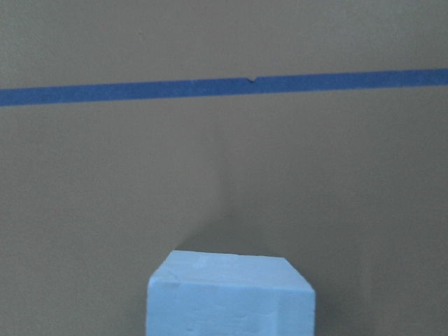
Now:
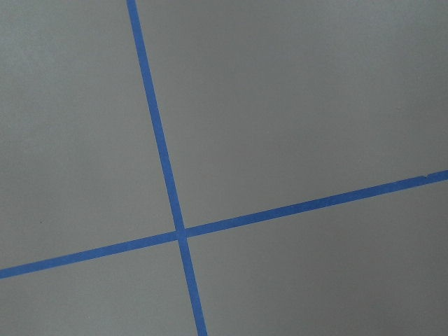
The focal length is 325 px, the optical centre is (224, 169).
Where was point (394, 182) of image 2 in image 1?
[197, 82]
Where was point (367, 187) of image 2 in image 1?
[146, 84]
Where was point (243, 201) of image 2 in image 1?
out of view
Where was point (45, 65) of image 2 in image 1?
out of view
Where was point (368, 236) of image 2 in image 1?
[131, 172]
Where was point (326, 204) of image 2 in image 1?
[67, 102]
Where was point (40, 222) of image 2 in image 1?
out of view
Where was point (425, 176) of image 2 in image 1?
[255, 81]
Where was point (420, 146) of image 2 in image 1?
[255, 27]
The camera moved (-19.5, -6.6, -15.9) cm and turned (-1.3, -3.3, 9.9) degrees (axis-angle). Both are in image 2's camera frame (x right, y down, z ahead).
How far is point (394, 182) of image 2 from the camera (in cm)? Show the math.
Same point in image 1: (197, 82)
Lens distortion: small
With the camera's turn undone = (197, 82) rotated by (1.3, 3.3, -9.9) degrees = (200, 79)
Disparity in x = 200 - 394 = -194 px
Pixels from centre = 200 - 224 = -24 px
Depth = (focal length * move right - pixels from centre * move ahead) / disparity = (325 * (-19.5) - (-24) * (-15.9)) / (-194) = (-6337.5 - 381.6) / (-194) = -6719.1 / (-194) = 34.6 cm
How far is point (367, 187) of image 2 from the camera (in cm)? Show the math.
Same point in image 1: (146, 84)
Lens distortion: small
With the camera's turn undone = (146, 84) rotated by (1.3, 3.3, -9.9) degrees = (151, 90)
Disparity in x = 151 - 367 = -216 px
Pixels from centre = 151 - 224 = -73 px
Depth = (focal length * move right - pixels from centre * move ahead) / disparity = (325 * (-19.5) - (-73) * (-15.9)) / (-216) = (-6337.5 - 1160.7) / (-216) = -7498.2 / (-216) = 34.7 cm
